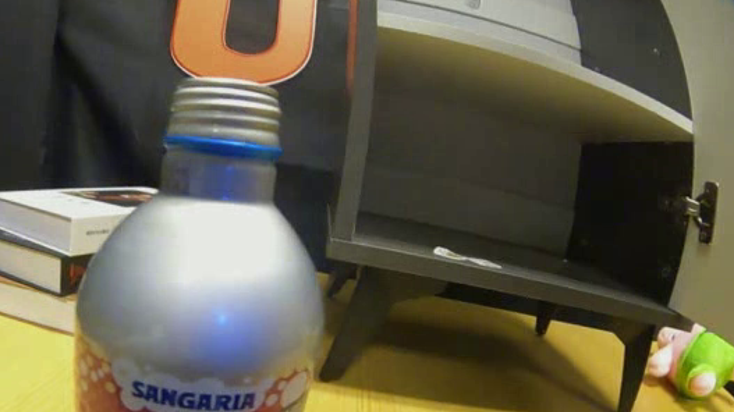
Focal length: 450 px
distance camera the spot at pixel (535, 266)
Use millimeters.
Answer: Depth: 434mm.
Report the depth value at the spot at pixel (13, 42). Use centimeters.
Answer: Roughly 57.7cm.
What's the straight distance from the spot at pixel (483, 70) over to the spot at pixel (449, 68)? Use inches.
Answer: ~1.4in
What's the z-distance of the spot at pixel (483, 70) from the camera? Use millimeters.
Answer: 388mm, roughly.
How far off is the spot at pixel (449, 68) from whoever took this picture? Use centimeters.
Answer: The spot at pixel (449, 68) sits about 40.7cm away.
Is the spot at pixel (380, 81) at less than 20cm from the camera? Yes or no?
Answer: No.
